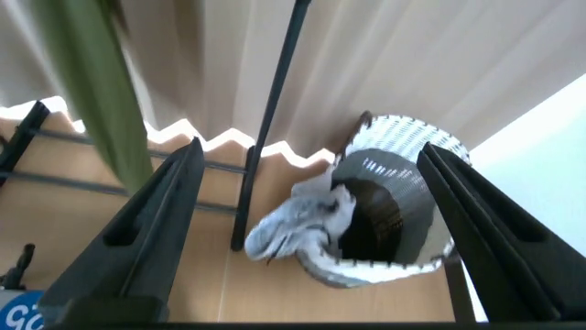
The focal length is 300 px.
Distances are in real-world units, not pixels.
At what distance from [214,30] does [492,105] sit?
2.598 feet

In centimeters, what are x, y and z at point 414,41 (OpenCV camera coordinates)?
(29.8, -30.3, 71.8)

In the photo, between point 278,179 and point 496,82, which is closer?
point 496,82

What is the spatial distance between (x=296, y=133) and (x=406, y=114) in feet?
1.239

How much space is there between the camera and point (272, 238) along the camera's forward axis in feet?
2.032

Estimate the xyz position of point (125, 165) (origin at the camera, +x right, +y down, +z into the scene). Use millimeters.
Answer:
(-331, -4, 599)

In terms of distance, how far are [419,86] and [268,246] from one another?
594 millimetres

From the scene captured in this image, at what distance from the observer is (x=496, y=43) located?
70.4 centimetres

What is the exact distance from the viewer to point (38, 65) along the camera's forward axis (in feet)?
2.572

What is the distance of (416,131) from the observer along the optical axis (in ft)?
2.719

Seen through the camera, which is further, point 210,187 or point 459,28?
point 210,187

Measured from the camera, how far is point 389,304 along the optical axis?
3.290 feet

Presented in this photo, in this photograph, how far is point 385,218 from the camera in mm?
1043

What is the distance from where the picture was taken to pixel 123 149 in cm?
57.1

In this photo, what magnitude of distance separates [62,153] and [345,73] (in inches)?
33.52

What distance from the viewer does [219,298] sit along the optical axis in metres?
0.872

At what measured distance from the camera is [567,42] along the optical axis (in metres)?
0.676

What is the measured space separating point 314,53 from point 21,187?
87.6 centimetres

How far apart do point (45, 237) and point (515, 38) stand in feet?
4.238

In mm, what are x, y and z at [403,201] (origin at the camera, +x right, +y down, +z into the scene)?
(361, 109, 963)
